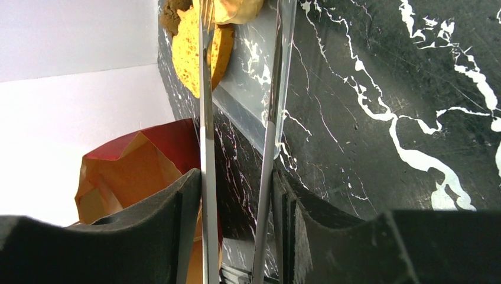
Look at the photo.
**Question:** Say whether the arm needs to shift left or right to align with the fake bread near <185, 41>.
**Answer:** left

**Question:** The fake bread near <185, 41>: how far in front of the fingers, along the direction the hand points, in mm?
**Answer:** roughly 250mm

